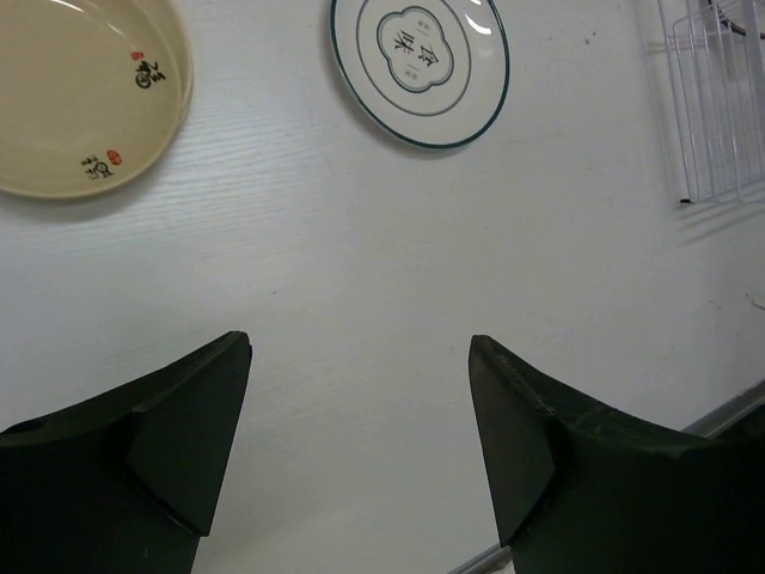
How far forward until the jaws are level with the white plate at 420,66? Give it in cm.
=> 33.4cm forward.
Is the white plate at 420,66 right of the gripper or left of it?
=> Right, judging by the image.
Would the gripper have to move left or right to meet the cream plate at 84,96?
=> Left for the cream plate at 84,96.
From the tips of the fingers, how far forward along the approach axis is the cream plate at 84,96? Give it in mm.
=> 205mm more.
